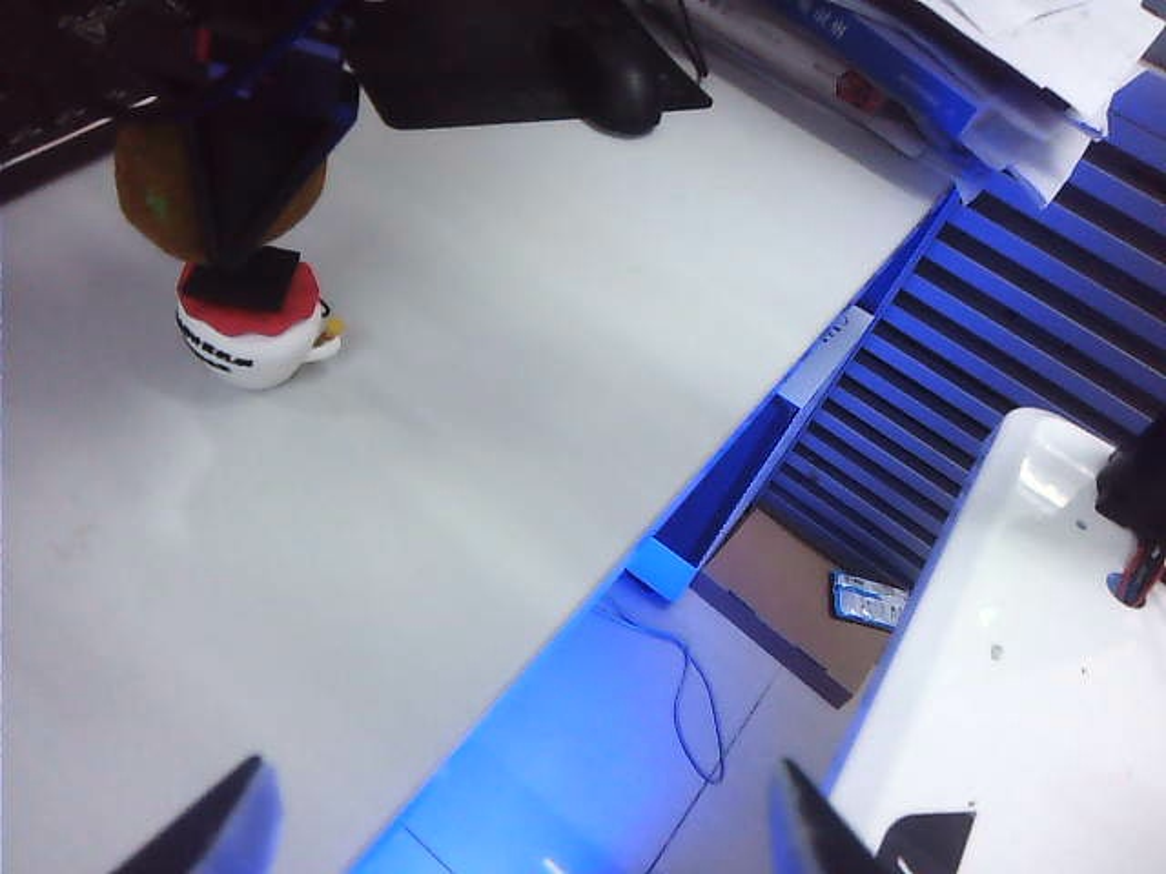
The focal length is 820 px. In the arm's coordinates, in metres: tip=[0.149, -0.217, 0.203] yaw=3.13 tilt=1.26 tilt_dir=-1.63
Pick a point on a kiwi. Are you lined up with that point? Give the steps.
Kiwi: at (155, 182)
Where the gripper would land if it went straight down: below the image
Error right in the image ≈ -0.123 m
Error up in the image ≈ 0.195 m
Image right, in the arm's axes = (cos(yaw), sin(yaw)) = (cos(3.13), sin(3.13)) = (-1.000, 0.012)
Image up, in the arm's axes = (-sin(yaw), cos(yaw)) = (-0.012, -1.000)
Move = error right · image right + error up · image up = -0.123 · (-1.000, 0.012) + 0.195 · (-0.012, -1.000) = (0.121, -0.196) m
New position = tip + move = (0.149, -0.217) + (0.121, -0.196) = (0.270, -0.413) m
Length of the move = √(0.121² + (-0.196)²) = 0.230 m
Lined up (within 0.02 m)? 0.230 ≥ 0.02, so no
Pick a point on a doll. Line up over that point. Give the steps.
Doll: at (257, 326)
Where the gripper would land if it went straight down: below the image
Error right in the image ≈ -0.104 m
Error up in the image ≈ 0.209 m
Image right, in the arm's axes = (cos(yaw), sin(yaw)) = (cos(3.13), sin(3.13)) = (-1.000, 0.012)
Image up, in the arm's axes = (-sin(yaw), cos(yaw)) = (-0.012, -1.000)
Move = error right · image right + error up · image up = -0.104 · (-1.000, 0.012) + 0.209 · (-0.012, -1.000) = (0.101, -0.210) m
New position = tip + move = (0.149, -0.217) + (0.101, -0.210) = (0.250, -0.427) m
Length of the move = √(0.101² + (-0.210)²) = 0.233 m
Lined up before the move (within 0.02 m)? 0.233 ≥ 0.02, so no
